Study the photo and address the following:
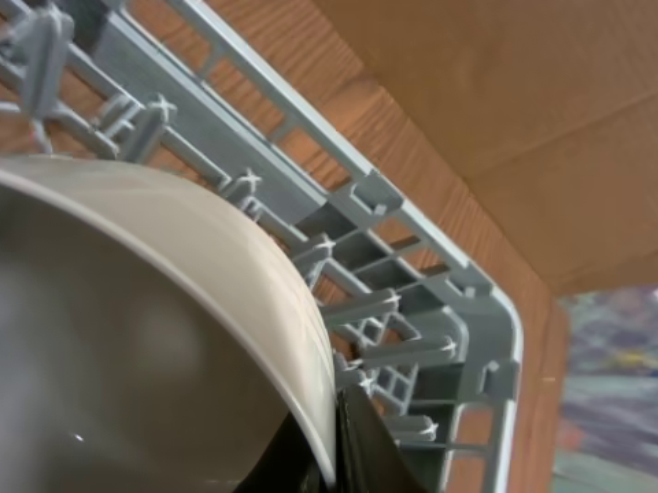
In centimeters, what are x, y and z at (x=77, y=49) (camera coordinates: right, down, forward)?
(-14.5, -11.4, 25.6)

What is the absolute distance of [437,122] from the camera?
47.3 cm

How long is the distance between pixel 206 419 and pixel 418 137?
0.409 metres

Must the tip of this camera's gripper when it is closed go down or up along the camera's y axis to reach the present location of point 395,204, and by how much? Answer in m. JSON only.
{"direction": "up", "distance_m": 0.060}

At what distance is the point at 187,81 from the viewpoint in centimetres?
24.8

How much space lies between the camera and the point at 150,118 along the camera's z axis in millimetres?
199

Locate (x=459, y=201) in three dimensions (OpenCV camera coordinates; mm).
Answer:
(147, -50, 497)

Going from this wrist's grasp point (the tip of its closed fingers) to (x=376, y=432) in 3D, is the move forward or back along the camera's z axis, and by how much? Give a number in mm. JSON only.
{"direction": "back", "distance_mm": 24}

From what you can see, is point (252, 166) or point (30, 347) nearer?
point (30, 347)

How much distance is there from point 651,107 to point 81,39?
0.433 meters

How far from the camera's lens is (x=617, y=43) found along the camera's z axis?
1.158 ft

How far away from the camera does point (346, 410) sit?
0.079 m

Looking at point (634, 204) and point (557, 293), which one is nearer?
point (634, 204)

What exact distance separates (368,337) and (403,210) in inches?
4.50

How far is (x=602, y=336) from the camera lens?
0.587m

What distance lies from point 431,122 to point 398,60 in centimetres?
7.4

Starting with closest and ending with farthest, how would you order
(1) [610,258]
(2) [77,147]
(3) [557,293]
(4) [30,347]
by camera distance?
(4) [30,347] < (2) [77,147] < (1) [610,258] < (3) [557,293]

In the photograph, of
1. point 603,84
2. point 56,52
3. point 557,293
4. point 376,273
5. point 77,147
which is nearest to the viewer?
point 56,52

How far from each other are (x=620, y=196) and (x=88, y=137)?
469mm

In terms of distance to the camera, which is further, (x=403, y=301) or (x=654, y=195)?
(x=654, y=195)

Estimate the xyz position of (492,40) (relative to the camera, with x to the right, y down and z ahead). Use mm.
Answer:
(146, -184, 392)

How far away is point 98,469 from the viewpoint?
0.460ft

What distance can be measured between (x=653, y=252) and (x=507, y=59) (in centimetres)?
26.4

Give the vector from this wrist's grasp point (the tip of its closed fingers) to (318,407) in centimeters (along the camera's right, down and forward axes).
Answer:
(-0.2, -0.8, -2.3)

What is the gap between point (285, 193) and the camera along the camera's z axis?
28.9 centimetres

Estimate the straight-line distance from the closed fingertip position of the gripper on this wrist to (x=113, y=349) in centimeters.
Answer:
7.9

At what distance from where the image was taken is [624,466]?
775mm
